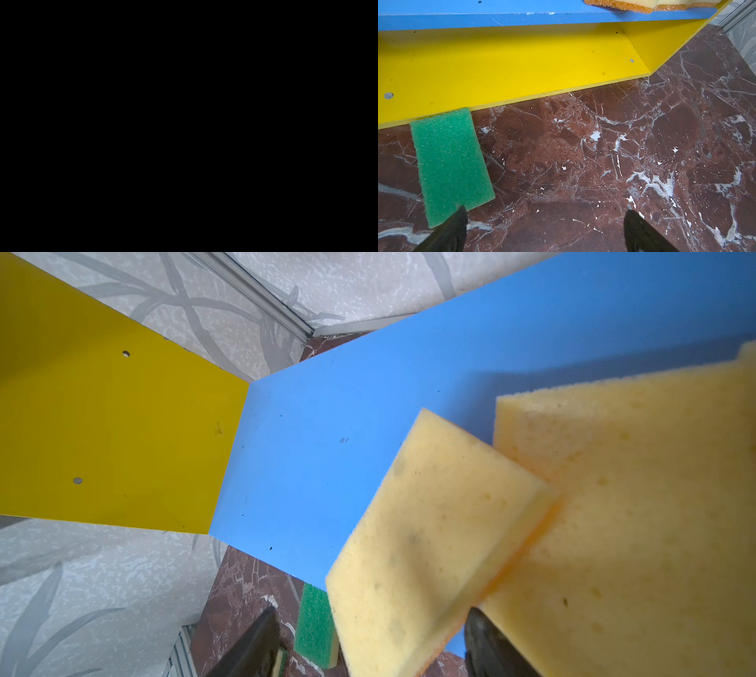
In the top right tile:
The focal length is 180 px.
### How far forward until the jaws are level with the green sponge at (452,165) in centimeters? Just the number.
10

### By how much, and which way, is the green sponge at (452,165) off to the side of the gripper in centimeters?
11 left

